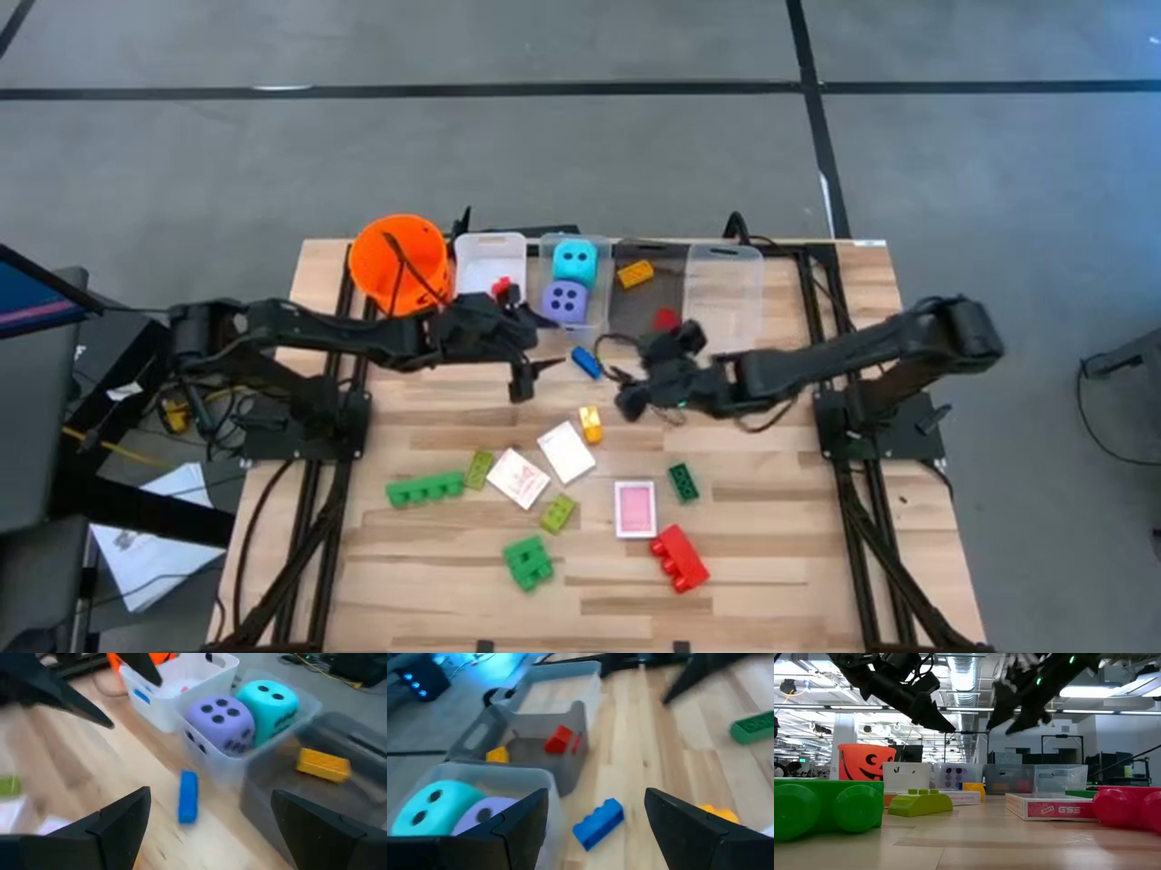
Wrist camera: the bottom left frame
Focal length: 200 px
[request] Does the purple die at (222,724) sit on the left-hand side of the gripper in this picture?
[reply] No
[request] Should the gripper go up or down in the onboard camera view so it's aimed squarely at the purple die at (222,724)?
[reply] Up
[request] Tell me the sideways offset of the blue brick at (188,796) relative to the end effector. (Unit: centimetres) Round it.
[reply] 2 centimeters left
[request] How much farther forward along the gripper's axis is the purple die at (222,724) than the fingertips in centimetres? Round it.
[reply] 16 centimeters
